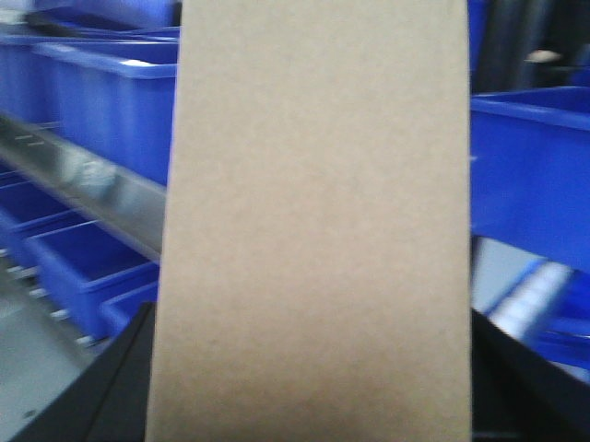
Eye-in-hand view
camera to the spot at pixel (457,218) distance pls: 7.7 cm.
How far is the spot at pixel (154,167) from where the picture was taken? 61.6 cm.
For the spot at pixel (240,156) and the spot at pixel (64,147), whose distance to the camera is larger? The spot at pixel (64,147).
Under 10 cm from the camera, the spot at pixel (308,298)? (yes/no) Yes.
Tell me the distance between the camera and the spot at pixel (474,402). 8.2 cm.
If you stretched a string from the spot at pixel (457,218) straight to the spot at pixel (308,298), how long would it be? 2.9 cm.
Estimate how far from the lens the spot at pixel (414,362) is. 7.5 cm.
